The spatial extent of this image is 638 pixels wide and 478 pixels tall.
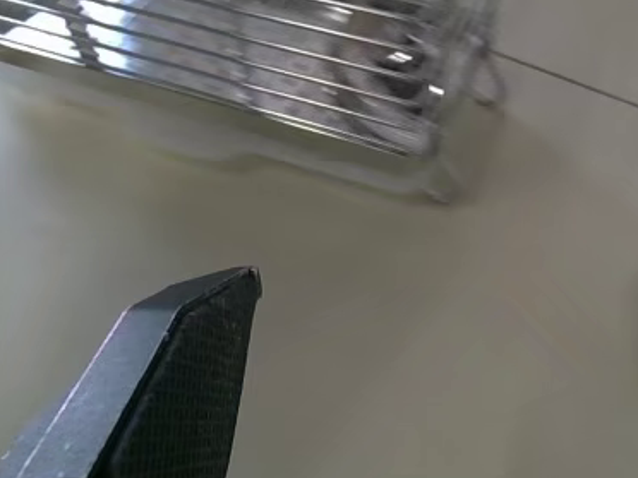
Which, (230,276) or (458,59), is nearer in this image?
(230,276)

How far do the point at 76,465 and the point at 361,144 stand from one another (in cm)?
21.6

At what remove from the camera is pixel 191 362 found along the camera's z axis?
77 millimetres

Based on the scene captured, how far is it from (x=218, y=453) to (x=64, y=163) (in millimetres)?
225

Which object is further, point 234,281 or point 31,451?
point 234,281

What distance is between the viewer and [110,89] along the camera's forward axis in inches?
11.81

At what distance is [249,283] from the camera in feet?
0.328

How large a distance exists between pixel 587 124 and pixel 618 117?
0.58 inches

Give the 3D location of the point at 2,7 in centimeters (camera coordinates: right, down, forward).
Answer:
(-13.6, -10.0, 30.5)

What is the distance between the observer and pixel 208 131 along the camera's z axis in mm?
279

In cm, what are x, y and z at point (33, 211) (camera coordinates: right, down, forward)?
(-10.9, -1.1, 27.0)

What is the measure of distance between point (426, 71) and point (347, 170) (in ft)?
0.158

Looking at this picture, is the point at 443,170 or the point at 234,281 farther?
the point at 443,170

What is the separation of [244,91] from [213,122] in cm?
1.8

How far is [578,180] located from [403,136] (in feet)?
0.243

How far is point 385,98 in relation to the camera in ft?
0.810

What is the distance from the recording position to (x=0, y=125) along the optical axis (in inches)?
11.75

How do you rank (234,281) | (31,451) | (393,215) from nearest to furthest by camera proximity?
(31,451), (234,281), (393,215)

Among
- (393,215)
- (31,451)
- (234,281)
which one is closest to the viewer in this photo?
(31,451)

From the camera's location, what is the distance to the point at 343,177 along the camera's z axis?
25.9 cm

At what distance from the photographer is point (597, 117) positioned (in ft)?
0.909

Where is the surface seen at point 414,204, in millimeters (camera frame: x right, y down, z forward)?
(36, -13, 252)

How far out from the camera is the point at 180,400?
0.242 ft
